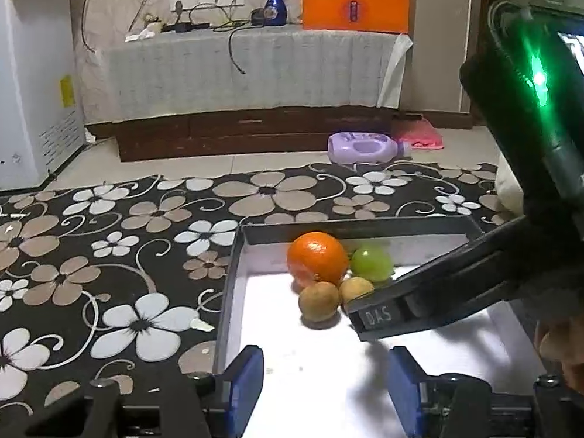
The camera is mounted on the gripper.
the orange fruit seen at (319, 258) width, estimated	0.040 metres
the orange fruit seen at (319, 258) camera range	0.286 metres
